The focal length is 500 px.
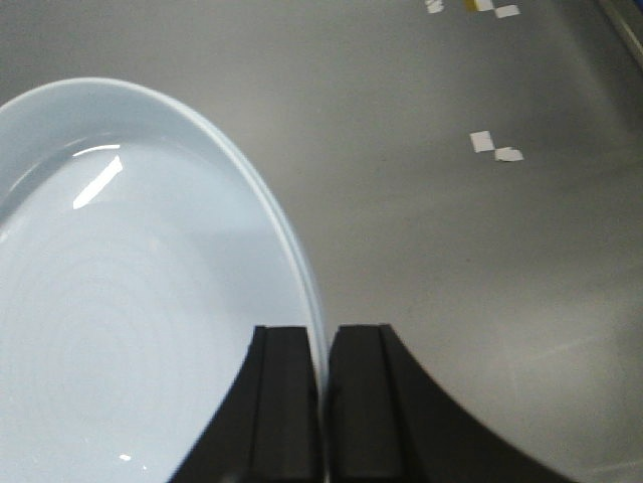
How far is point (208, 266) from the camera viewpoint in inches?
5.99

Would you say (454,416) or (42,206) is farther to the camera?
(42,206)

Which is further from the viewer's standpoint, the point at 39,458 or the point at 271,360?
the point at 39,458

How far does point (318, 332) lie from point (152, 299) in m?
0.073

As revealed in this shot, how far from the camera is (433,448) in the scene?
2.77 inches

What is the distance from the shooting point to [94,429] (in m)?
0.157

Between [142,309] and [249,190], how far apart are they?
54mm

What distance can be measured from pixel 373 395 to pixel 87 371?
11.2 cm

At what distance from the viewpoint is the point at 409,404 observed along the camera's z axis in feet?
0.272

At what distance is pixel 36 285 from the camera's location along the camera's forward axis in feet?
0.555

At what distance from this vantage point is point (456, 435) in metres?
0.074

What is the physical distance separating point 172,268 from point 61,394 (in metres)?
0.056

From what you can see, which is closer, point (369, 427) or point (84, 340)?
point (369, 427)

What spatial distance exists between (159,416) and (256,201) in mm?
73

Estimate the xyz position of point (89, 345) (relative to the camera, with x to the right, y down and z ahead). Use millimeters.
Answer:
(-75, 39, 162)

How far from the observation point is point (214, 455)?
2.88 inches

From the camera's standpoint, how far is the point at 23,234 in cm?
17.1

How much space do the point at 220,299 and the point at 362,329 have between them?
0.194ft

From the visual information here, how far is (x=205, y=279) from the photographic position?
0.500 ft

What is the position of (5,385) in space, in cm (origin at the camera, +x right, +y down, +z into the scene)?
(-10.4, 5.3, 16.5)

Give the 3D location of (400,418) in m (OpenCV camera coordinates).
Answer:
(0.013, 0.031, 0.081)
